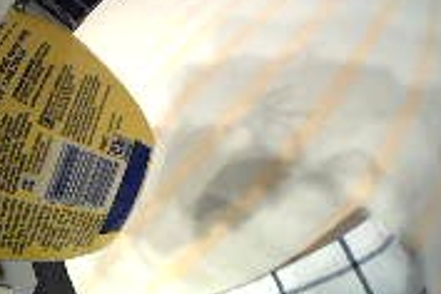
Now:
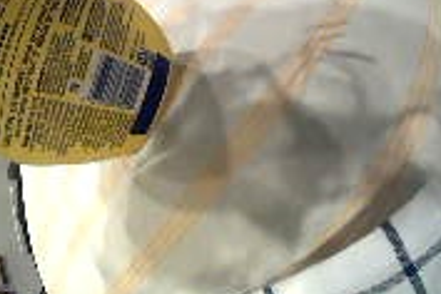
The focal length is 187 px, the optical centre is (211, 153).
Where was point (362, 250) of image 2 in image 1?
[327, 251]
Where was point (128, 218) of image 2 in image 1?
[176, 228]
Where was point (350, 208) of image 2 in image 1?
[323, 228]
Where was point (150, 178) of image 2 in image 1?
[196, 202]
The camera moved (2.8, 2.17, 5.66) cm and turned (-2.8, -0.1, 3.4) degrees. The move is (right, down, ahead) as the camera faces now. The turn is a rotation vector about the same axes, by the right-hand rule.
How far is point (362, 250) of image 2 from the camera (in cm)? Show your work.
Same point in image 1: (327, 251)
Lens distortion: too large to triangulate
Estimated depth ≈ 5.0 cm
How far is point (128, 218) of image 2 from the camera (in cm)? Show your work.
Same point in image 1: (176, 228)
Lens distortion: too large to triangulate
Estimated depth ≈ 11.7 cm
